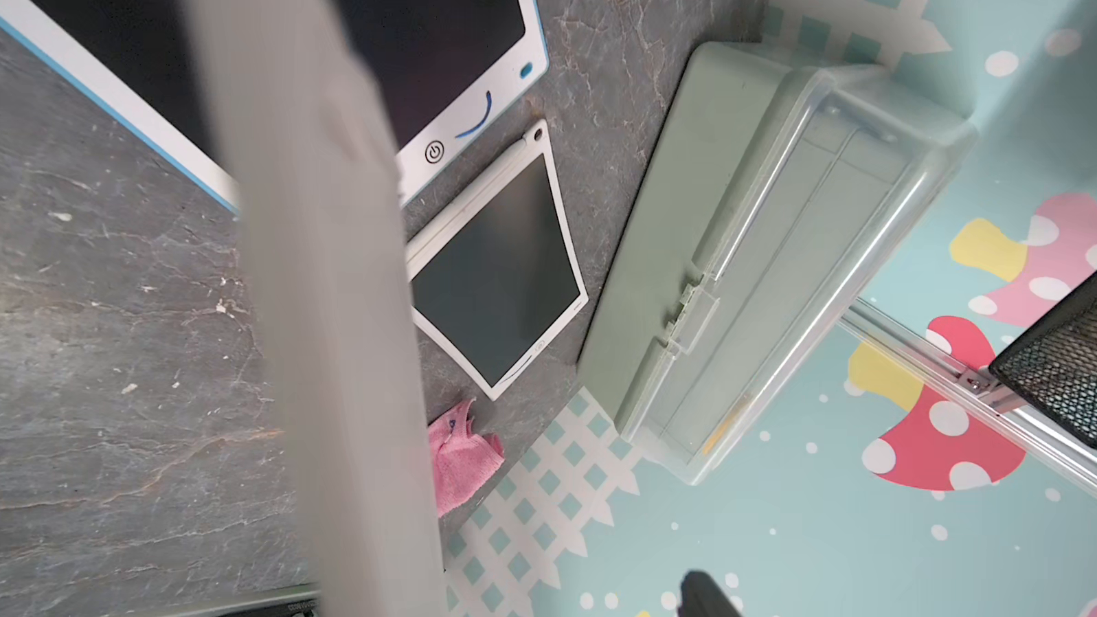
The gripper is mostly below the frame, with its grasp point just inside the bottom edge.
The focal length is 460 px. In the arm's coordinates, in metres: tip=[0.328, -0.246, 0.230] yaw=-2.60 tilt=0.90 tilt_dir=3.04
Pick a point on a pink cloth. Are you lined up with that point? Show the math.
Pink cloth: at (461, 455)
Where the gripper would land, going straight down: (157, 151)
Error right in the picture ≈ 0.065 m
Error up in the picture ≈ -0.346 m
Picture right, in the arm's axes = (cos(yaw), sin(yaw)) = (cos(-2.60), sin(-2.60)) = (-0.857, -0.516)
Picture up, in the arm's axes = (-sin(yaw), cos(yaw)) = (0.516, -0.857)
Move = error right × picture right + error up × picture up = 0.065 × (-0.857, -0.516) + (-0.346) × (0.516, -0.857) = (-0.234, 0.263) m
New position = tip + move = (0.328, -0.246) + (-0.234, 0.263) = (0.094, 0.017) m
Distance to move = √((-0.234)² + 0.263²) = 0.352 m
Lined up (within 0.02 m)? 0.352 ≥ 0.02, so no
